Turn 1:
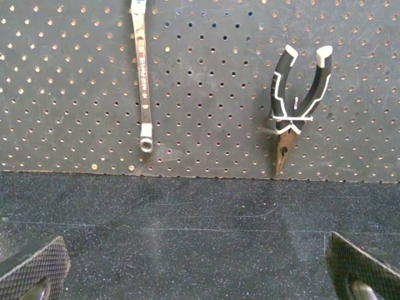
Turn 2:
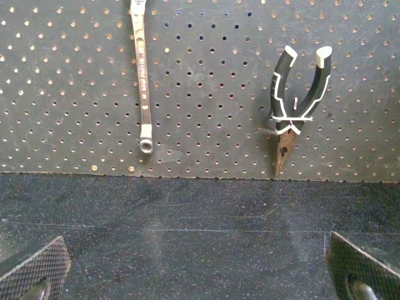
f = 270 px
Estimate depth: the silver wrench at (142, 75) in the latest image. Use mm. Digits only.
306
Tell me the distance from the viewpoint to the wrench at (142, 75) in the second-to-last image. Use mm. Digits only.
306
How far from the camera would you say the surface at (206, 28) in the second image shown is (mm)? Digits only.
297
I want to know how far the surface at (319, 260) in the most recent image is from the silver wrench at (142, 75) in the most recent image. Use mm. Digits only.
271
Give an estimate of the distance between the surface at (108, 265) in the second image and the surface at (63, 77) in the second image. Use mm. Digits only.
222
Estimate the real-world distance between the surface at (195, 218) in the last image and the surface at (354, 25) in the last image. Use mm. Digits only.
276
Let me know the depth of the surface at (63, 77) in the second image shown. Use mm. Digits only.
318
